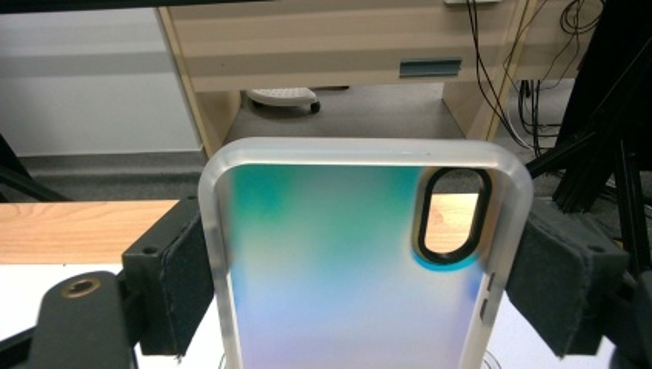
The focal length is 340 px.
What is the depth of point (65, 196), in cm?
135.9
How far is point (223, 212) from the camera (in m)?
0.073
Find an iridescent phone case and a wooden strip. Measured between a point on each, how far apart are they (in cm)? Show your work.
Iridescent phone case: pixel (340, 299), depth ≈ 8.5 cm
Wooden strip: pixel (53, 232), depth ≈ 31.5 cm
Difference in the image plane ≈ 26.3 cm
Depth difference = 31.5 - 8.5 = 23.0 cm
Straight-line distance = sqrt(difference in the image plane^2 + depth difference^2) = sqrt(26.3^2 + 23.0^2) = 34.9 cm
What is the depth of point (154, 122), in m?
1.340
